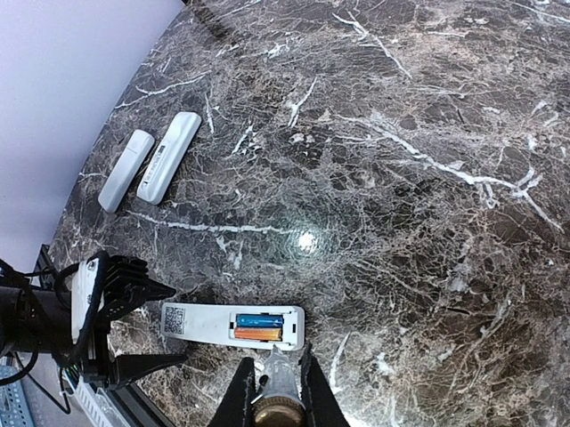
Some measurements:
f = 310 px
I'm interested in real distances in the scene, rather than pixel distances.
Prompt: Could you work out the distance between the spot at pixel (419, 67) and the spot at pixel (445, 105)? Reply in plain English.
Response: About 5.6 cm apart.

Prompt: Measure the spot at pixel (456, 15) to the spot at pixel (101, 56), straight line. Reply in plain English.
Response: Straight line: 67.3 cm.

Prompt: How much distance separates the camera from the spot at pixel (495, 174)? Reply in plain English.
Response: I'd say 19.8 cm.

Prompt: How far away from the viewer does the spot at pixel (456, 15) sit? Reply in plain English.
Response: 25.7 cm, roughly.

Prompt: quick q: the spot at pixel (419, 67) under 50 cm from the cam?
Response: Yes.

Prompt: Which sits in front relative to the camera, the spot at pixel (289, 48) or the spot at pixel (445, 105)? Reply in plain English.
Response: the spot at pixel (445, 105)

Prompt: What distance separates the spot at pixel (123, 273) from the camera? Reply in plain English.
Response: It's 19.2 cm away.

Prompt: Give me the range from the camera to the spot at pixel (101, 56). Reply in plain English.
Response: The camera is 54.2 cm from the spot at pixel (101, 56).

